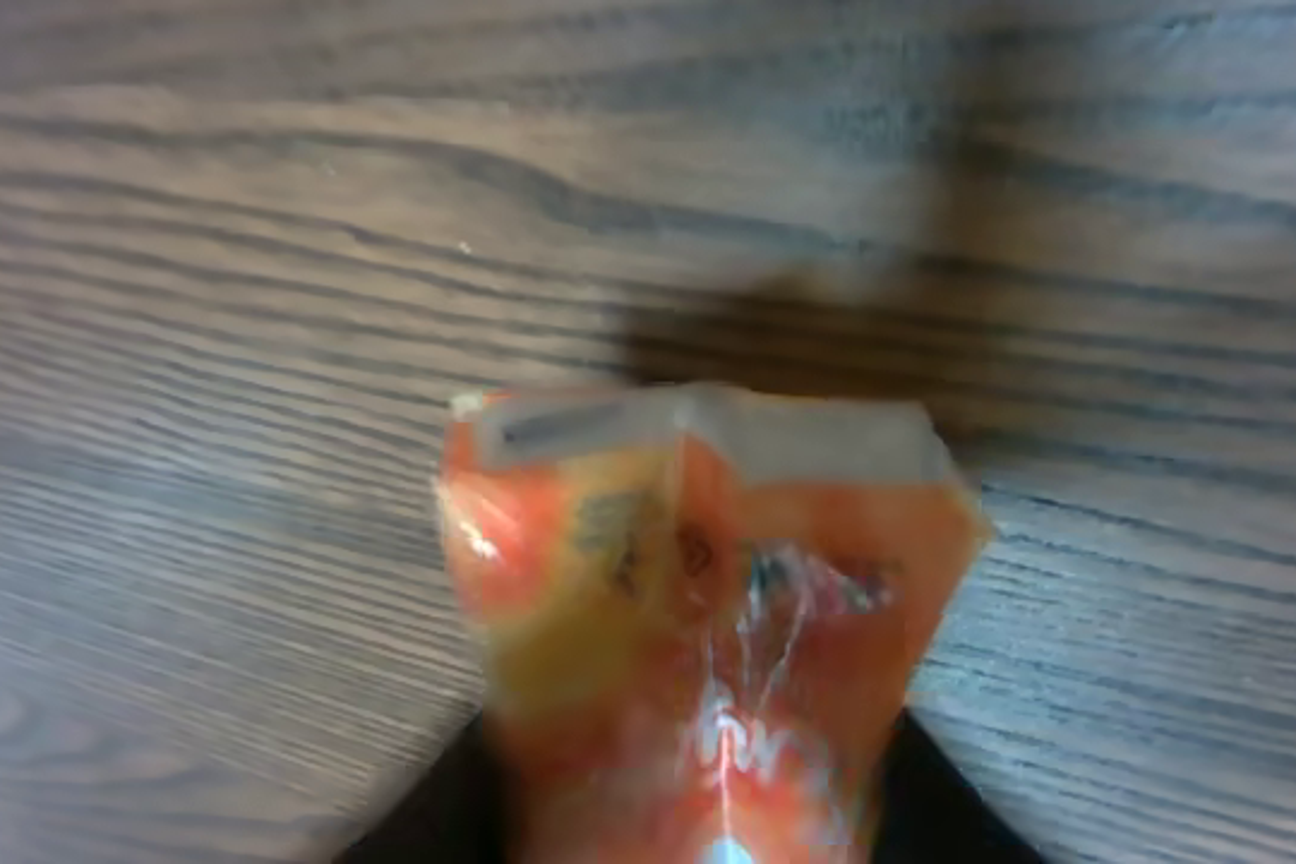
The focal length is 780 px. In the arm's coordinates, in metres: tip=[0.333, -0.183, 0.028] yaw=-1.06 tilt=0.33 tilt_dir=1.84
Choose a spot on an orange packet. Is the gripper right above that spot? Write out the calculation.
Orange packet: at (711, 598)
Where the gripper would land: (737, 571)
Offset right in the picture ~ 0.008 m (measured parallel to the ground, though from here the point appears left of the landing spot)
Offset up in the picture ~ 0.025 m (measured parallel to the ground, though from here the point appears below the landing spot)
Picture right, in the arm's axes = (cos(yaw), sin(yaw)) = (cos(-1.06), sin(-1.06)) = (0.489, -0.872)
Picture up, in the arm's axes = (-sin(yaw), cos(yaw)) = (0.872, 0.489)
Move = offset right * picture right + offset up * picture up = 0.008 * (0.489, -0.872) + 0.025 * (0.872, 0.489) = (0.026, 0.005) m
Target = tip + move = (0.333, -0.183) + (0.026, 0.005) = (0.359, -0.178) m
Length of the move = sqrt(0.026**2 + 0.005**2) = 0.026 m
Lined up (within 0.02 m)? 0.026 >= 0.02, so no
